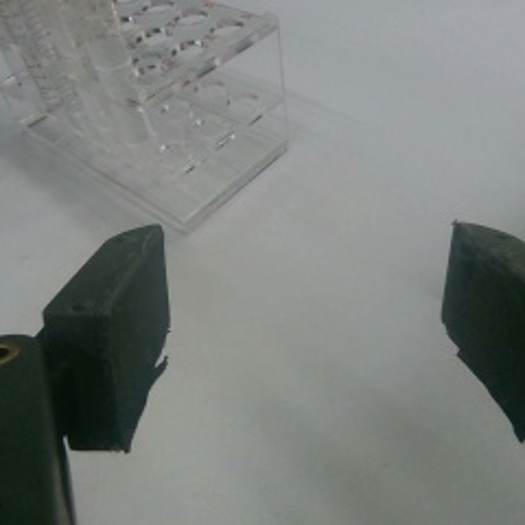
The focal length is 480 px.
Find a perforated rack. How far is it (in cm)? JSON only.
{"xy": [138, 82], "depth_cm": 19.3}
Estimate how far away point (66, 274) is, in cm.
22.2
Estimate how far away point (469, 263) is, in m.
0.092
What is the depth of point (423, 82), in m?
0.295
